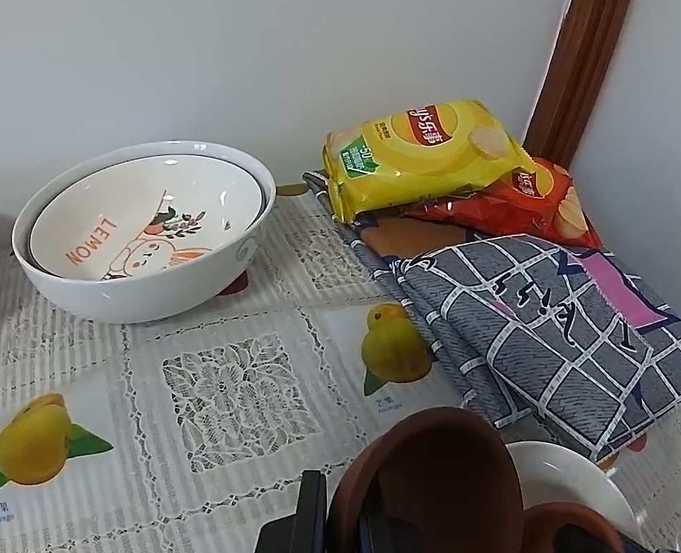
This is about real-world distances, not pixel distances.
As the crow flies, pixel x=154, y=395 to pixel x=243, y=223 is 0.147 m.
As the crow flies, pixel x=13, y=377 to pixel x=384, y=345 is 0.260 m.
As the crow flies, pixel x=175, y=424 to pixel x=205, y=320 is 0.083 m.
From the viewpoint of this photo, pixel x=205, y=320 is 0.290 m away.
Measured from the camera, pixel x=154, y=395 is 0.236 m away.
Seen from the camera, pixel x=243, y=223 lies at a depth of 0.328 m.
